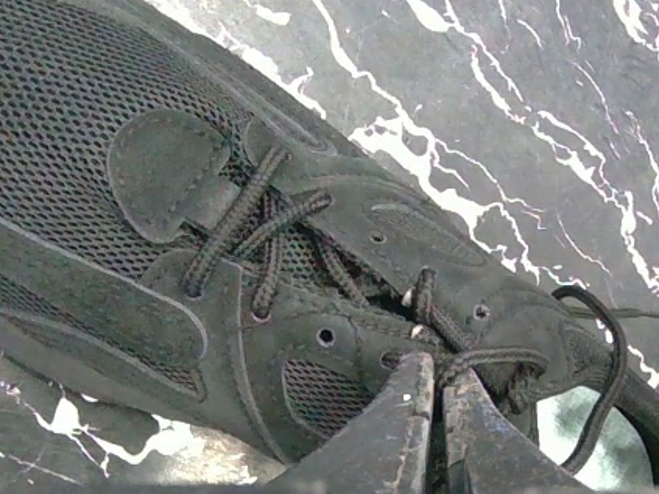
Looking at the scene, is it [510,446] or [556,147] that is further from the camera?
[556,147]

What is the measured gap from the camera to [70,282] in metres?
0.156

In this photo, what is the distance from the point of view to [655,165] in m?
0.324

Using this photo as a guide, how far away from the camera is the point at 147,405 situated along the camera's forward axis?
0.187 metres

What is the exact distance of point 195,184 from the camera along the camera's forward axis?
158 mm

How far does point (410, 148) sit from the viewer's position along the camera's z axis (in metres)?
0.264

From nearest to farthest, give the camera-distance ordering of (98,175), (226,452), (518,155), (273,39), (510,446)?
(510,446) → (98,175) → (226,452) → (273,39) → (518,155)

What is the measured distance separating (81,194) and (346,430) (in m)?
0.083

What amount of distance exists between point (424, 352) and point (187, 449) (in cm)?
10.7

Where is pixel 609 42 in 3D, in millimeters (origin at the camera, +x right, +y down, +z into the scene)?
(137, -100, 317)

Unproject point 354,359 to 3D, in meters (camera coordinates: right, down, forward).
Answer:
(0.006, 0.026, 0.154)

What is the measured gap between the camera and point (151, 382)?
16.7cm

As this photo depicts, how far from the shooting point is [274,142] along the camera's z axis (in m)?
0.169

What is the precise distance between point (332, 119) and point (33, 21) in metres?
0.114

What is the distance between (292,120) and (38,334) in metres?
0.079

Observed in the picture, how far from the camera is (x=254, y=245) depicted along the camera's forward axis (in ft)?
0.512

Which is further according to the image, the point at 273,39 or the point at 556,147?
the point at 556,147

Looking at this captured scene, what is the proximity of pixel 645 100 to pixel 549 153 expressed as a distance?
3.01 inches

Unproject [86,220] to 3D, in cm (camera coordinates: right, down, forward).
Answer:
(-5.0, -0.5, 15.3)

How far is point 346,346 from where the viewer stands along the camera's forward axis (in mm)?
154

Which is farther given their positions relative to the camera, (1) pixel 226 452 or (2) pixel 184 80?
(1) pixel 226 452

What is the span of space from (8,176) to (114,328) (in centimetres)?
3.8

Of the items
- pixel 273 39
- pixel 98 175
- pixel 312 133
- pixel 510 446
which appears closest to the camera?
pixel 510 446
